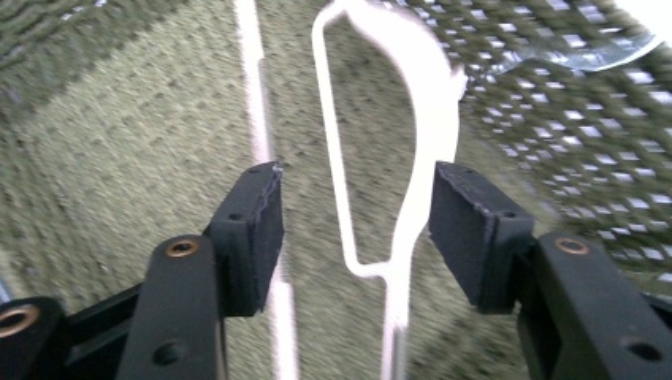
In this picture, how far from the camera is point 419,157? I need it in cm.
Approximately 23 cm.
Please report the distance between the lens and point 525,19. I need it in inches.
Roughly 6 in from the viewpoint.
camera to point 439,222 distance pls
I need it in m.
Looks like 0.10 m.
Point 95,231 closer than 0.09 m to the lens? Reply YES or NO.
NO
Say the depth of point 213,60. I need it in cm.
25 cm from the camera.
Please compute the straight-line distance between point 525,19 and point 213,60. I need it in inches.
That's roughly 8 in.
